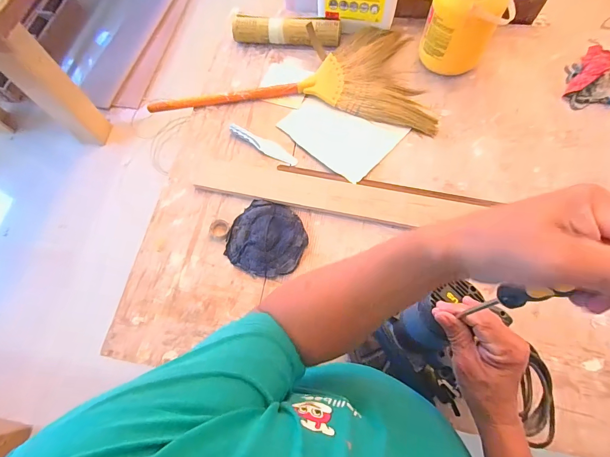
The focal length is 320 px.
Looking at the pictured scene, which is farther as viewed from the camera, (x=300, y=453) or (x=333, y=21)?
(x=333, y=21)

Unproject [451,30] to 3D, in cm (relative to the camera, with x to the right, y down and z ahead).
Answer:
(34.5, -46.5, 74.5)

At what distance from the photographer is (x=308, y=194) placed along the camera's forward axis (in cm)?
75.0

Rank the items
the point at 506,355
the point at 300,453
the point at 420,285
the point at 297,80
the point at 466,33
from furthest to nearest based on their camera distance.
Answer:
1. the point at 297,80
2. the point at 466,33
3. the point at 506,355
4. the point at 420,285
5. the point at 300,453

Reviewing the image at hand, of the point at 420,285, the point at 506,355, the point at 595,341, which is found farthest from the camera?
the point at 595,341

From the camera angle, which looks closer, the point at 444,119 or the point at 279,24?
the point at 444,119

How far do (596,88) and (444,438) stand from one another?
943 mm

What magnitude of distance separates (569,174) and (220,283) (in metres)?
0.82

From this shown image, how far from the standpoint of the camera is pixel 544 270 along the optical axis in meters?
0.19

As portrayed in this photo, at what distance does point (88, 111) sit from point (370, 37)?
1.65 meters

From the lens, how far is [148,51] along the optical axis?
2030 mm

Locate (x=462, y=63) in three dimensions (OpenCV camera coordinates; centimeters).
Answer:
(41.1, -43.0, 82.6)

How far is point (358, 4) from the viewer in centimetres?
86.0

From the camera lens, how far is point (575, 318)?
60.7 centimetres

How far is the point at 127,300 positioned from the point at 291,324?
50.4 centimetres

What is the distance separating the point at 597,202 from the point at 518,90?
2.826 ft

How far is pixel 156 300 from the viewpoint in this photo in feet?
2.20

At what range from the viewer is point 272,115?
84.3cm

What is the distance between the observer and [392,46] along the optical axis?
2.920 feet

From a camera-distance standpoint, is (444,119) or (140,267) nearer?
(140,267)

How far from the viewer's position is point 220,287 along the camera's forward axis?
0.68 meters

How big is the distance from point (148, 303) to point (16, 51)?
1.55m

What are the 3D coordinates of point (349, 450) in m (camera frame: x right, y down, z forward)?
(0.031, 0.152, 0.217)
